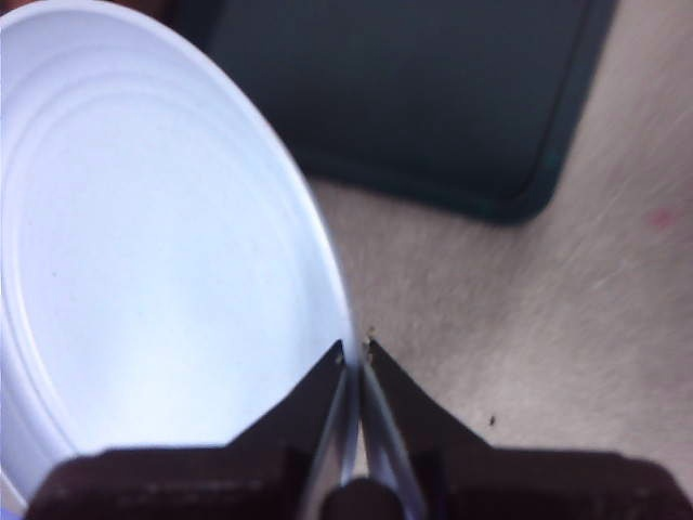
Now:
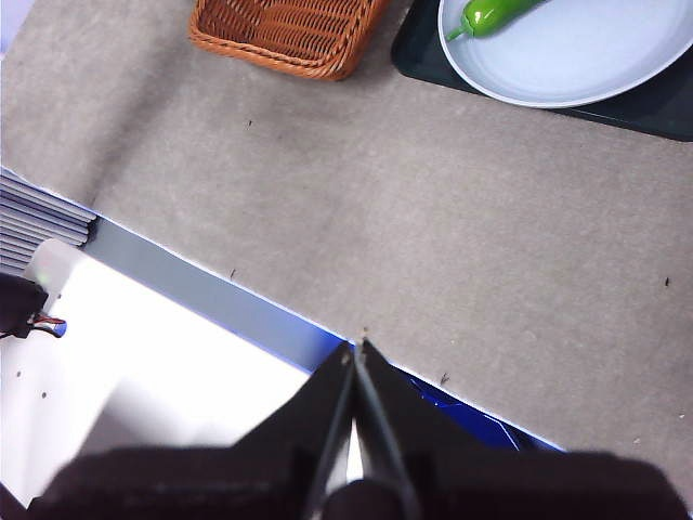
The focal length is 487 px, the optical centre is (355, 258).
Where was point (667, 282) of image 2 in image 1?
[494, 417]
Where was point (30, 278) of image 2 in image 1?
out of view
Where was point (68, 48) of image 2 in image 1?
out of view
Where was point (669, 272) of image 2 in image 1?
[496, 404]
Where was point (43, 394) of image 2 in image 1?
out of view
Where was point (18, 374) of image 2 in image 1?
out of view
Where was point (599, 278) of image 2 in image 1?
hidden
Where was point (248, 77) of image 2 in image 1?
out of view
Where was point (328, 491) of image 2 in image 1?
on the gripper
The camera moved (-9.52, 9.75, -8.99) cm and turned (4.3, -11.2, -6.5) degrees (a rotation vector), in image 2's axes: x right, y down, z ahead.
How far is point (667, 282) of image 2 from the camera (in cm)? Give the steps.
Match in image 1: (494, 417)
Lens distortion: small
With the camera's turn undone = (494, 417) rotated by (-4.3, 11.2, 6.5) degrees = (587, 495)
Parallax in y = 495 - 282 = 213 px
Pixels from centre = 495 - 258 = 237 px
Depth = (focal length * move down - pixels from centre * move ahead) / parallax = (487 * 9.75 - 237 * (-8.99)) / 213 = (4748.25 - (-2130.63)) / 213 = 6878.88 / 213 = 32.3 cm
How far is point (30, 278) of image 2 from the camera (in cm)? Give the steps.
Match in image 1: out of view, so can't triangulate
Depth ≈ 56.6 cm
